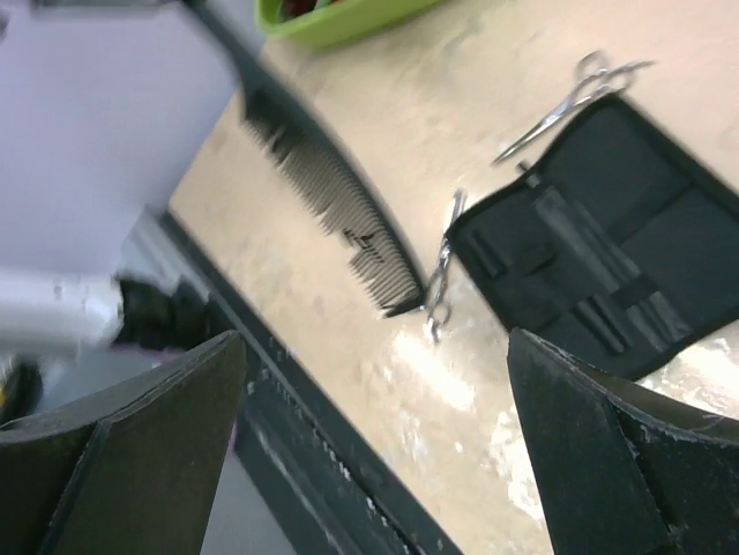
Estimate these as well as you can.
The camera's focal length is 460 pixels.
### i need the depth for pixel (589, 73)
Around 45.7 cm.

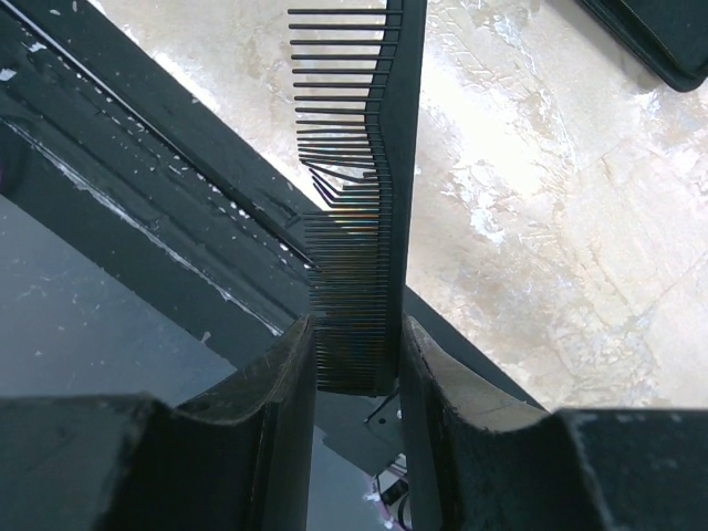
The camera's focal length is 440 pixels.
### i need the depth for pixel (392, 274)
Around 12.0 cm.

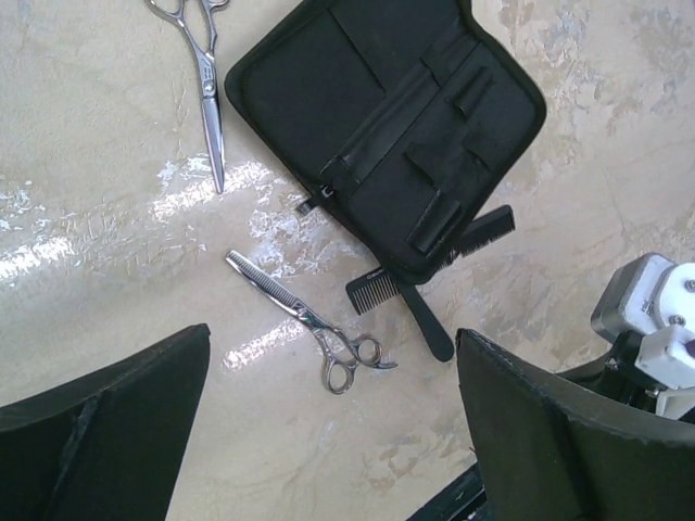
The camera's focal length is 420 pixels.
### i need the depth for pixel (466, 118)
Around 36.6 cm.

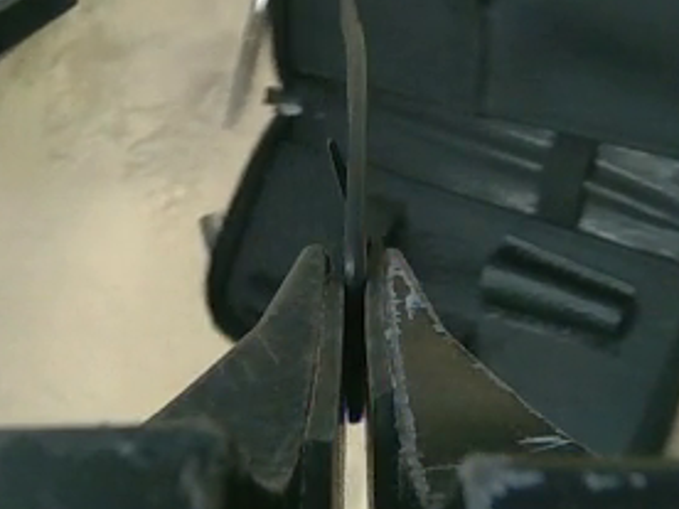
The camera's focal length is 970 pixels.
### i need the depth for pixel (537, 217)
Around 32.7 cm.

